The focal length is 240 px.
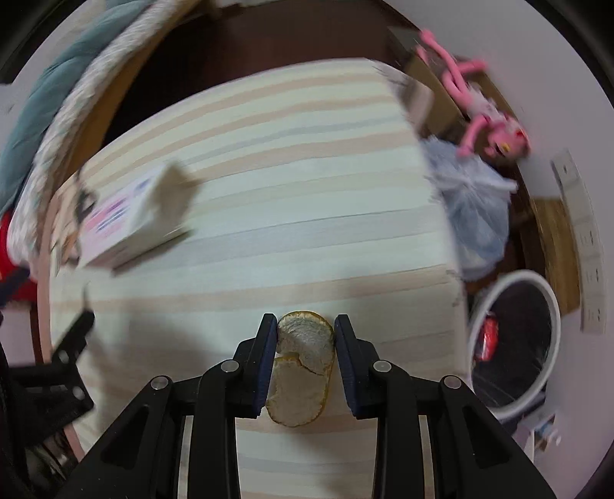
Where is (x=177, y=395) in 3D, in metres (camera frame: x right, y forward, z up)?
(-0.042, 0.061, -0.044)

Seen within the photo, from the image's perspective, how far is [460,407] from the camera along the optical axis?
0.049 m

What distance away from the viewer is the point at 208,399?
5.6 centimetres

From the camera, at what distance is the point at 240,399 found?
0.202 ft

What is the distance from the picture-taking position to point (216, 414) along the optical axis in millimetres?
51

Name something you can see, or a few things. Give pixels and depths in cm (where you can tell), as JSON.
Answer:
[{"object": "white bin", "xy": [514, 342]}, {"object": "pale blue bag", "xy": [476, 207]}, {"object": "striped cloth", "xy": [269, 161]}, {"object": "pink toy", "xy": [480, 108], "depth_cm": 35.1}]

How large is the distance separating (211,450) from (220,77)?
1172 mm

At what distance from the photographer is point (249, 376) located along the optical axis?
2.82 inches

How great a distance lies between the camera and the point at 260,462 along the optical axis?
10.3cm

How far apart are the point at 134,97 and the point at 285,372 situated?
1568mm

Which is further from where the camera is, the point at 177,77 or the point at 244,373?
the point at 177,77

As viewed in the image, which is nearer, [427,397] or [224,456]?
[224,456]

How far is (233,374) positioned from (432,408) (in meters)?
0.067

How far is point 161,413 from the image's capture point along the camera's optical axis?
0.159 feet

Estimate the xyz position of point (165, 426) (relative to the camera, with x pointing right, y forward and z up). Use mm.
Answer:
(-40, 46, -47)

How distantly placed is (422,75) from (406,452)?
30.46 inches

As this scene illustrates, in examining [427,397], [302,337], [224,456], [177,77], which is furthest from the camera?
[177,77]

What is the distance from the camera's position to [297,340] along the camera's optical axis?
0.328 ft
